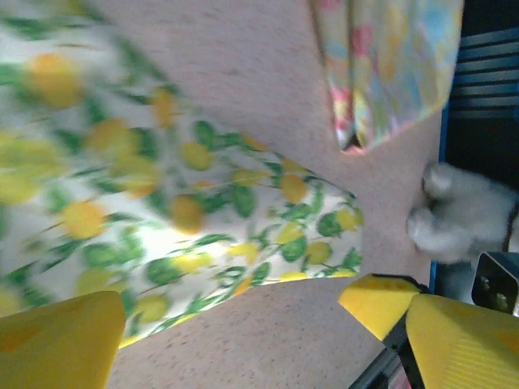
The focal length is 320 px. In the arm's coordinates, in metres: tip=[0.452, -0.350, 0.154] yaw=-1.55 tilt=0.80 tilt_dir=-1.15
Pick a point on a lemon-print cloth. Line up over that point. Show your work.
Lemon-print cloth: at (135, 198)
Spot straight below the gripper: (133, 232)
Error right in the image ≈ 0.000 m
Error up in the image ≈ 0.019 m
Image right, in the arm's axes = (cos(yaw), sin(yaw)) = (cos(-1.55), sin(-1.55)) = (0.021, -1.000)
Image up, in the arm's axes = (-sin(yaw), cos(yaw)) = (1.000, 0.021)
Move = error right × image right + error up × image up = 0.000 × (0.021, -1.000) + 0.019 × (1.000, 0.021) = (0.019, 0.000) m
Goal = tip + move = (0.452, -0.350) + (0.019, 0.000) = (0.471, -0.350) m
Length of the move = √(0.019² + 0.000²) = 0.019 m
Already lined up (within 0.02 m)? 0.019 < 0.02, so yes
